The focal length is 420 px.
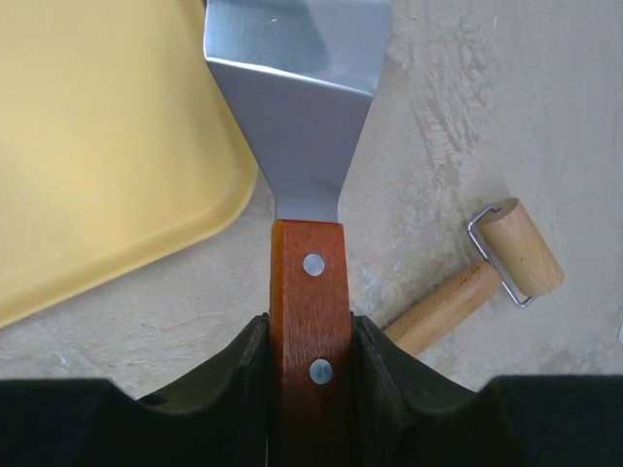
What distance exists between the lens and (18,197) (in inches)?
7.00

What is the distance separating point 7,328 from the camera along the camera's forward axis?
0.190 metres

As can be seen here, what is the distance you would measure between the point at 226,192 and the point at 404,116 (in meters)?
0.111

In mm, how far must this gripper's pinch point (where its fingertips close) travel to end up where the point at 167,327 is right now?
104

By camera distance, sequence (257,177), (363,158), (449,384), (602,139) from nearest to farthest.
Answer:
(449,384)
(257,177)
(363,158)
(602,139)

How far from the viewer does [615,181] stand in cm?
33.3

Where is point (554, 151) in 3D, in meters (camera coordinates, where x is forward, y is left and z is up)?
(0.298, -0.174, 0.059)

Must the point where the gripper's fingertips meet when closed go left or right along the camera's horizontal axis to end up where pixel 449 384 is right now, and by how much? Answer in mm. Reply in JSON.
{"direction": "right", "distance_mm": 25}

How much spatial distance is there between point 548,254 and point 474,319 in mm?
72

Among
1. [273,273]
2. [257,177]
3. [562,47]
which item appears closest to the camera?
[273,273]

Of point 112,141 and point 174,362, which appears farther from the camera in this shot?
point 174,362

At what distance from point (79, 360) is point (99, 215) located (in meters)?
0.073

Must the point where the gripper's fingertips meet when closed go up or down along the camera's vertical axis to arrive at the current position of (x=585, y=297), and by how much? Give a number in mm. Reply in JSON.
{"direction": "down", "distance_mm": 26}

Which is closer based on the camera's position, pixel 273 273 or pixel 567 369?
pixel 273 273

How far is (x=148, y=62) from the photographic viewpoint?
0.613ft

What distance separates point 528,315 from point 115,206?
0.302 m

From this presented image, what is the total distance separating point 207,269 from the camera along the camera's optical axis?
0.219m

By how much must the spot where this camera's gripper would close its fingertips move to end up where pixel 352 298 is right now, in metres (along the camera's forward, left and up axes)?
(0.110, -0.025, -0.011)

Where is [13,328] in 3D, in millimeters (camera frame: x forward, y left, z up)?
(191, 135, -43)

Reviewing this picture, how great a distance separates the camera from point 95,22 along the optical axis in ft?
0.576

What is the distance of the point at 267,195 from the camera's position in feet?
0.733

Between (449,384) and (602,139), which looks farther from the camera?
(602,139)

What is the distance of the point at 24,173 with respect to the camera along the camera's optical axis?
0.177 meters

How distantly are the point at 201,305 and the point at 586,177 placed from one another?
296 millimetres

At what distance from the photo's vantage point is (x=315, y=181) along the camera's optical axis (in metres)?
0.137

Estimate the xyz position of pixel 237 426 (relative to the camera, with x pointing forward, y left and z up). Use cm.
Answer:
(6.5, 1.2, -3.0)

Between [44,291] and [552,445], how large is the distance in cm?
21.1
